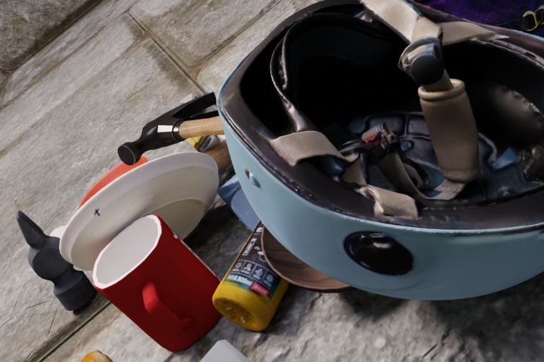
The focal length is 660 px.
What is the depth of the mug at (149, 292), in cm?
60.3
